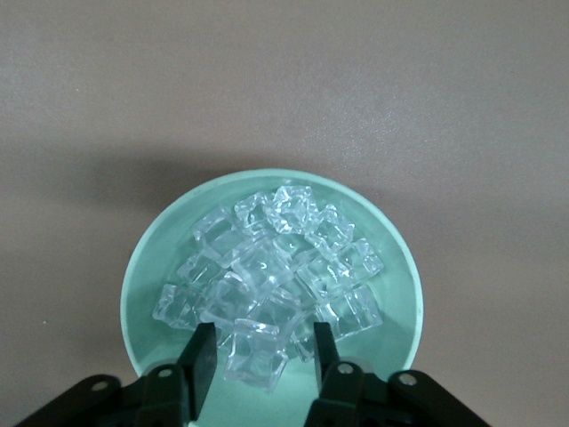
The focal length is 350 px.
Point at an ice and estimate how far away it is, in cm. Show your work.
Pixel: (258, 360)
Endpoints: (250, 384), (265, 325)
Apparent size = sqrt((265 - 250)^2 + (384 - 325)^2) = 61 px
Real size: about 3.3 cm
Depth = focal length * real size / apparent size = 350 * 3.3 / 61 = 18.9 cm
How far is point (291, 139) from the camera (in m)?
0.189
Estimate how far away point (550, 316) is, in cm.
20.9
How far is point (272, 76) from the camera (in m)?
0.184
